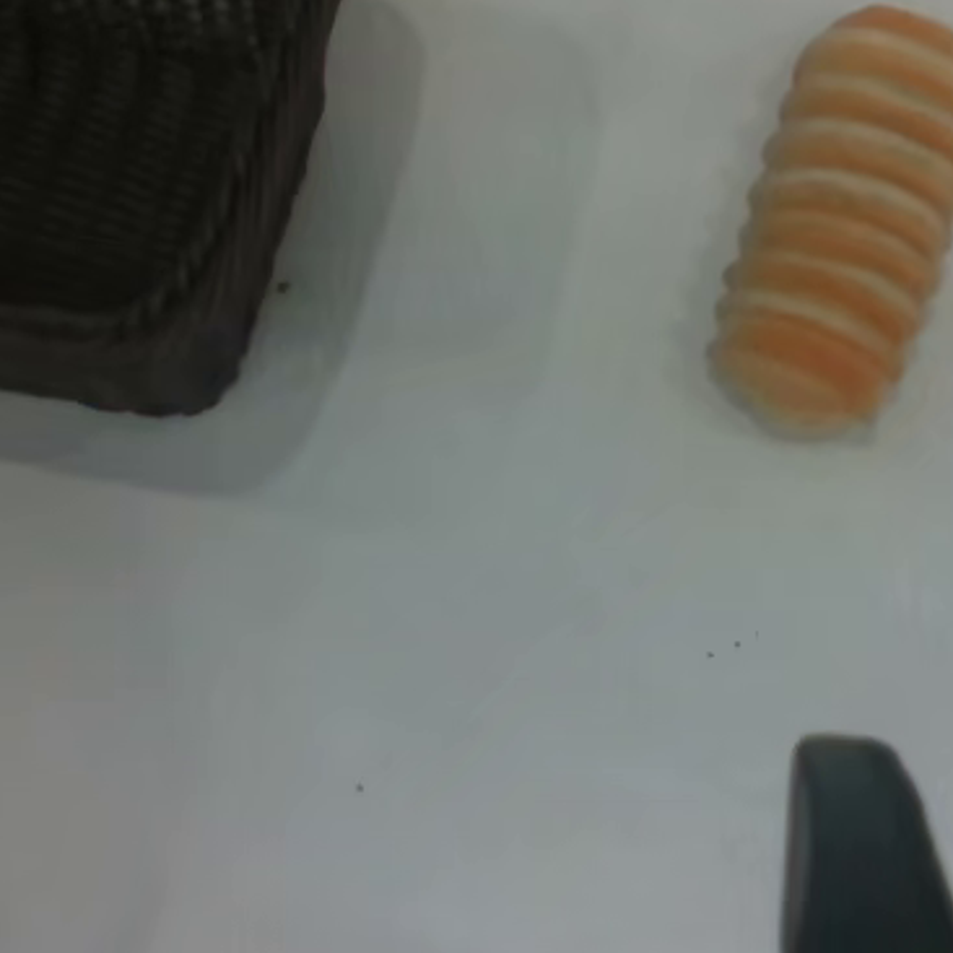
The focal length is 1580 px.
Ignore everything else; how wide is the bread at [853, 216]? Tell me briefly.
Around 2.4 inches, I'd say.

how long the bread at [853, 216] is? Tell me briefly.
It's 5.7 inches long.

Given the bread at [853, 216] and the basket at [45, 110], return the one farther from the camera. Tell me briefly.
The farther one is the basket.

